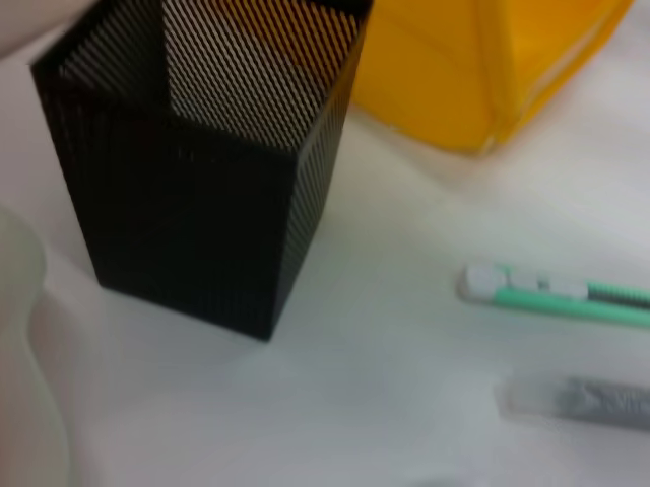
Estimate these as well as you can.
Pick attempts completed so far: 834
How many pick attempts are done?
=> 834 pick attempts have been completed.
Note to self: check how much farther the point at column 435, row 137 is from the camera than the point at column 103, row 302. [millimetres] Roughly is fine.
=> Depth difference is 53 mm.
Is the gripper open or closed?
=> The gripper looks open, with nothing held in it.
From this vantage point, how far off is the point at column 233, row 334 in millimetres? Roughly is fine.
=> It's roughly 238 mm from the lens.
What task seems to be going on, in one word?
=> Tidying
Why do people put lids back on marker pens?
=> To stop them drying out.
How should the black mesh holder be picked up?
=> Grip one side wall gently.
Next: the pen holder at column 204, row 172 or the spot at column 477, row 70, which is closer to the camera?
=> Should be the pen holder.
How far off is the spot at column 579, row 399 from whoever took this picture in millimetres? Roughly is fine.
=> It's 234 mm away.
